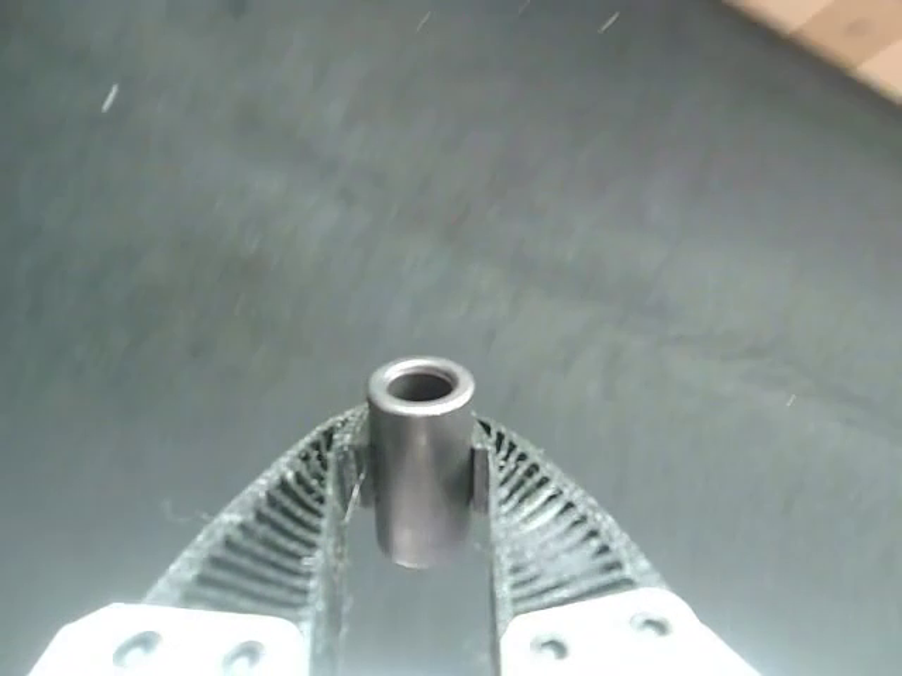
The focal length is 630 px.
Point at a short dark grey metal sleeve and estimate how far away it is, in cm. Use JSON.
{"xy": [420, 472], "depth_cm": 11.6}
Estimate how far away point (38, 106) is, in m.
0.192
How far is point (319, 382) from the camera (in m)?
0.204
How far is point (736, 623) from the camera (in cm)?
23.1
